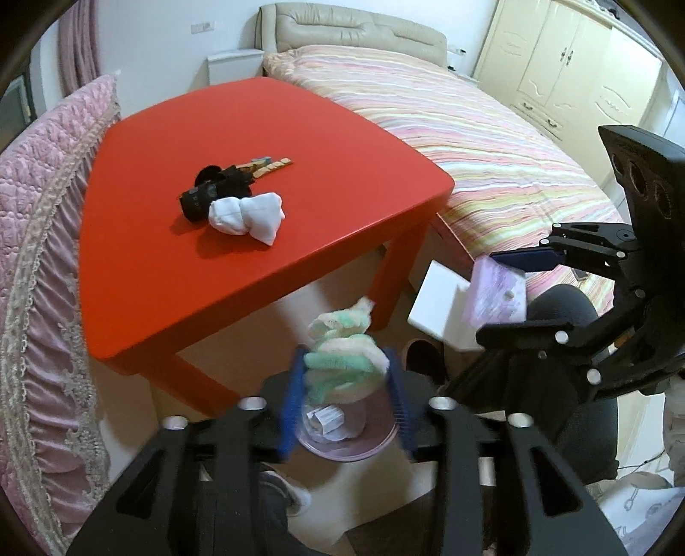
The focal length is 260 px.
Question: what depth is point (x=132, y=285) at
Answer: Approximately 19.0 centimetres

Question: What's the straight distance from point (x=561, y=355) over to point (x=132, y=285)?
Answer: Approximately 32.5 centimetres

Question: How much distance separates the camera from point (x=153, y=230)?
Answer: Approximately 22.8 centimetres

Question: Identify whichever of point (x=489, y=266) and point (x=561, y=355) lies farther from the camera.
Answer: Point (x=489, y=266)

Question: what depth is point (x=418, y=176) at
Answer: Approximately 34.4 centimetres

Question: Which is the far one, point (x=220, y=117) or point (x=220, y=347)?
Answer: Point (x=220, y=347)

